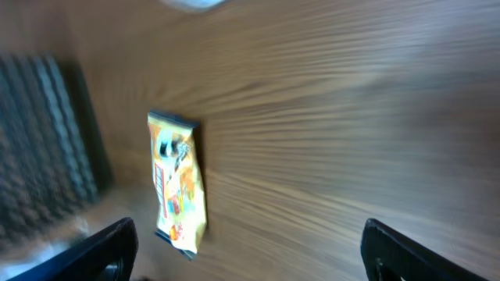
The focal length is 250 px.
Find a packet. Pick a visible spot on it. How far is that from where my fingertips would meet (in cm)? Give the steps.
Where the fingertips would meet: at (247, 232), depth ≈ 9.5 cm
Packet: at (181, 222), depth ≈ 39.7 cm
Ahead = object depth - fingertip depth = 39.7 - 9.5 = 30.2 cm
Right of the fingertips ≈ -10.4 cm
Down from the fingertips ≈ 9.6 cm
Straight-line distance = √(ahead² + right² + down²) = √(30.2² + (-10.4)² + 9.6²) = 33.4 cm
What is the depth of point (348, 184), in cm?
24.5
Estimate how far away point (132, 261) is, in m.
0.093
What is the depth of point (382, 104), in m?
0.209
